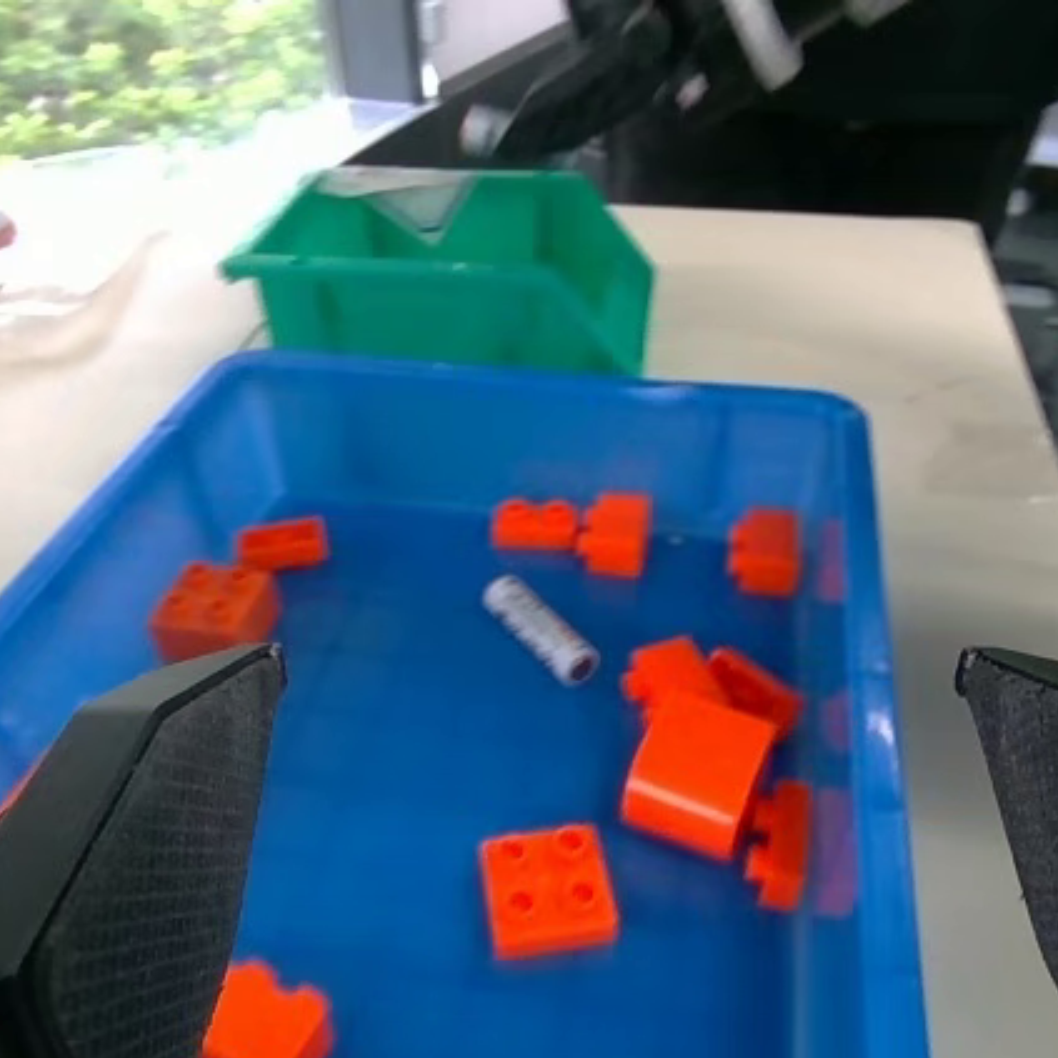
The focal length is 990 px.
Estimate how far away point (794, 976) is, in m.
0.228
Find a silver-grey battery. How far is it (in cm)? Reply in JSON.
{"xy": [513, 601], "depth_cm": 31.6}
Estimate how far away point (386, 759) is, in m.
0.282
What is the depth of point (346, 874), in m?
0.252
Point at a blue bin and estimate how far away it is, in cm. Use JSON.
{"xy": [736, 1051], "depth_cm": 21.7}
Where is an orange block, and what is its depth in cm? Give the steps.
Pixel: (546, 881)
Endpoints: (485, 901), (609, 882)
Apparent size = √((609 − 485)² + (901 − 882)²) = 125 px
Physical size ≈ 3.0 cm
Depth = focal length × physical size / apparent size = 990 × 3.0 / 125 = 23.8 cm
